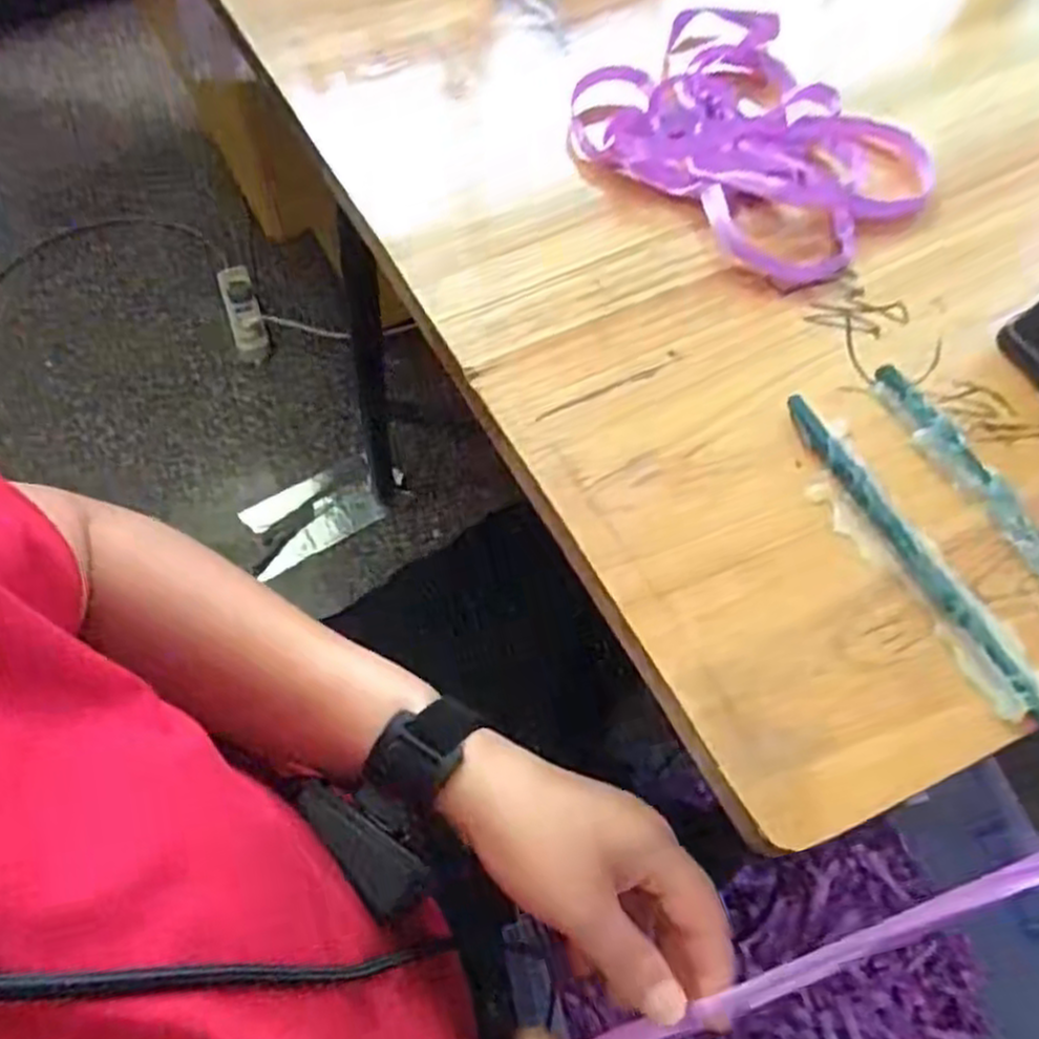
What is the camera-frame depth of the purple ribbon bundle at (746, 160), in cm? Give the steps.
Edges: (598, 68), (838, 278)
True span parallel to the image plane ≈ 16.8 cm
Apparent span = √((838 − 598)² + (278 − 68)²) = 319 px
Focal length ≈ 790 px
Distance from the camera = focal length × true span / apparent span = 790 × 16.8 / 319 = 41.6 cm
